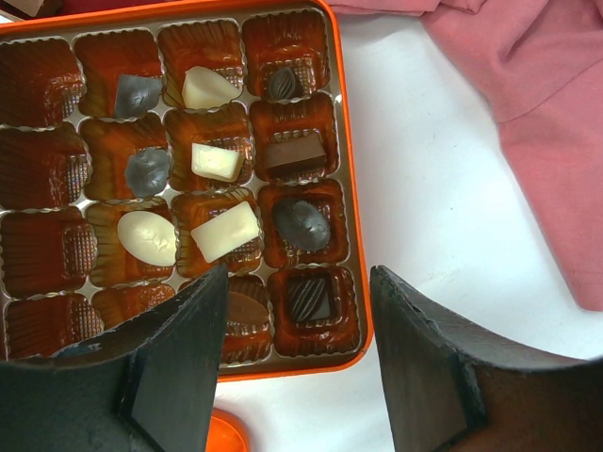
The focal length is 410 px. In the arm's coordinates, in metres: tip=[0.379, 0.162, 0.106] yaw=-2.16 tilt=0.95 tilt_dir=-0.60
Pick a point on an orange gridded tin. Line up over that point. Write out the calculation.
Orange gridded tin: at (64, 282)
Spot straight below the gripper: (297, 267)
Offset right in the picture: about -0.124 m
Offset up in the picture: about -0.008 m
Picture right, in the arm's axes = (cos(yaw), sin(yaw)) = (cos(-2.16), sin(-2.16)) = (-0.556, -0.831)
Picture up, in the arm's axes = (-sin(yaw), cos(yaw)) = (0.831, -0.556)
Move = offset right * picture right + offset up * picture up = -0.124 * (-0.556, -0.831) + (-0.008) * (0.831, -0.556) = (0.062, 0.107) m
New position = tip + move = (0.379, 0.162) + (0.062, 0.107) = (0.441, 0.269) m
Distance to move = sqrt(0.062^2 + 0.107^2) = 0.124 m
Lined up before moving (within 0.02 m)? 0.124 >= 0.02, so no
